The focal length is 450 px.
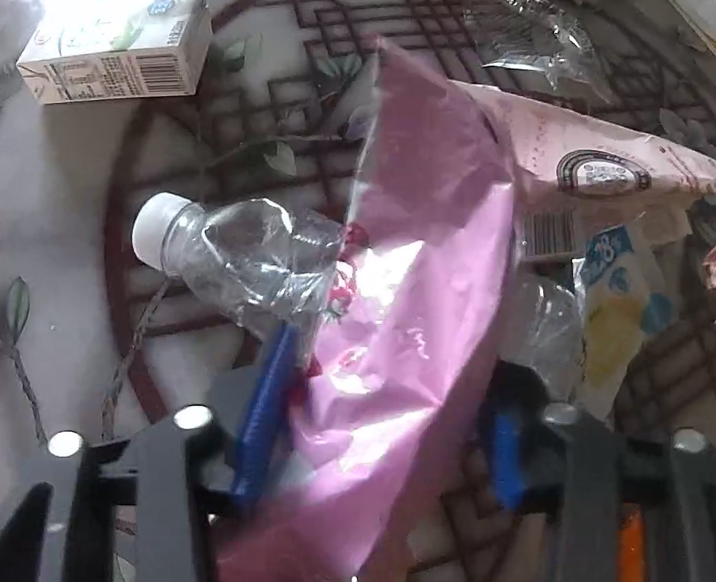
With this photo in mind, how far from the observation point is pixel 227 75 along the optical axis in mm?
225

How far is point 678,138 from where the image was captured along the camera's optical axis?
9.76 inches

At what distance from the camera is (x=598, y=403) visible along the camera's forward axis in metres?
0.169

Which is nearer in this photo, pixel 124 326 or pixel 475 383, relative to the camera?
pixel 475 383

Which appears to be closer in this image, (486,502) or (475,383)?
(475,383)

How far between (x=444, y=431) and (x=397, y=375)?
0.015 m

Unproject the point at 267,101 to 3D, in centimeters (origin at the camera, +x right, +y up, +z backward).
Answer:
(-5.0, 10.0, -22.2)

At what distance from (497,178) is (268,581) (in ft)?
0.319

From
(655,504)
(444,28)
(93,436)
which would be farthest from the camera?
(444,28)

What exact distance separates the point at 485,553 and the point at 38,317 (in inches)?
8.92

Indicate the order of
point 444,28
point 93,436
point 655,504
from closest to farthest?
point 655,504
point 93,436
point 444,28

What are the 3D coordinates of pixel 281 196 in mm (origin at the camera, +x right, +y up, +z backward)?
(-36, 44, -206)

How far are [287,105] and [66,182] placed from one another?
0.129m

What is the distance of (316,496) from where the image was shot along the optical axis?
7.8 centimetres

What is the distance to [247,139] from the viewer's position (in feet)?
0.702

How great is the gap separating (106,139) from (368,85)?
151 mm

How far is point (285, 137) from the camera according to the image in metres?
0.216

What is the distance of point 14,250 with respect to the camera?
0.601 ft

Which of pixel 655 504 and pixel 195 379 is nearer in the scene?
pixel 655 504

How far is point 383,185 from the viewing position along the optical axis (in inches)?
3.83

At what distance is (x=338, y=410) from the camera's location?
87 millimetres

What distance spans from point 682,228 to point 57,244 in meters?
0.322

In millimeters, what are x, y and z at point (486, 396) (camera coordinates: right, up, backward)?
(26, -23, -90)
